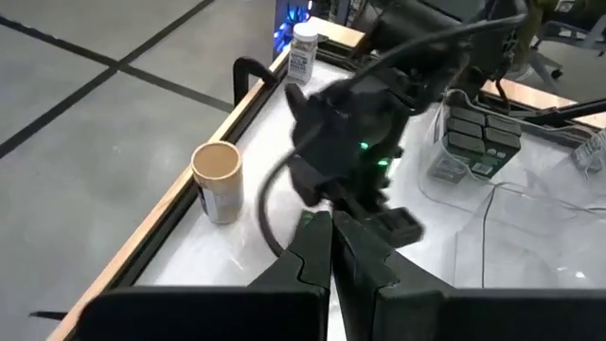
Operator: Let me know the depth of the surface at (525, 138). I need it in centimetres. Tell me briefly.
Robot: I'd estimate 62.3 centimeters.
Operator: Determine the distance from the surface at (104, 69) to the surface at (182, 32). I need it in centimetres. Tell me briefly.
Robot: Best guess: 59.9 centimeters.
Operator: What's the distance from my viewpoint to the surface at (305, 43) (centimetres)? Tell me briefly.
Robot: 57.0 centimeters from the camera.
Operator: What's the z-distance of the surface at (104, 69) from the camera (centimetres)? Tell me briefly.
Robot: Looks like 185.6 centimeters.
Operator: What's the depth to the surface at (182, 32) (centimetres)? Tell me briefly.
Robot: I'd estimate 217.3 centimeters.
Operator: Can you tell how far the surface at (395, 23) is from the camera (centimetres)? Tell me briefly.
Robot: Close to 24.6 centimeters.
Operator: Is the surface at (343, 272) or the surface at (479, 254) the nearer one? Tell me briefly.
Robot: Looks like the surface at (343, 272).
